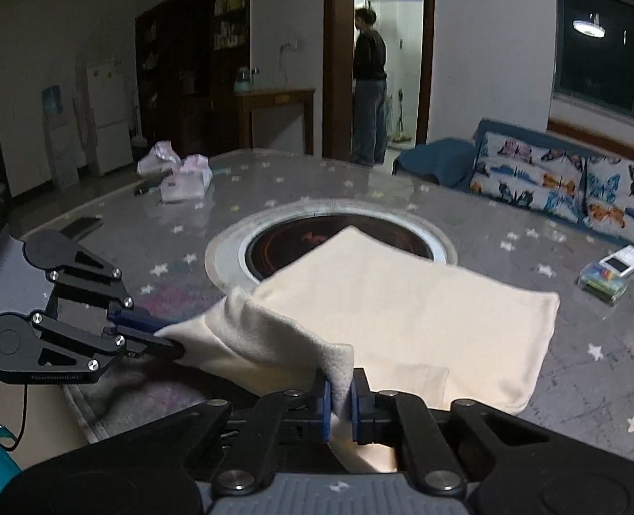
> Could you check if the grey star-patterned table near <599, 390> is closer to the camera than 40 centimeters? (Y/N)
Y
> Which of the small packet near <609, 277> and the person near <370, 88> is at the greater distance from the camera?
person
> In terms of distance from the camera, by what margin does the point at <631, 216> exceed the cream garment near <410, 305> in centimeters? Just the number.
94.1
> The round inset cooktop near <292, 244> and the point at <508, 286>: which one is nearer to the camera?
point at <508, 286>
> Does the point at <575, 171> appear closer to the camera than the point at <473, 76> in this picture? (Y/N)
Y
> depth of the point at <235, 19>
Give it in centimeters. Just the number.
275.0
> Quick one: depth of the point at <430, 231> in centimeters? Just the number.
49.2
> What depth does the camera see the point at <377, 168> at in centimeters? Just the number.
321.2
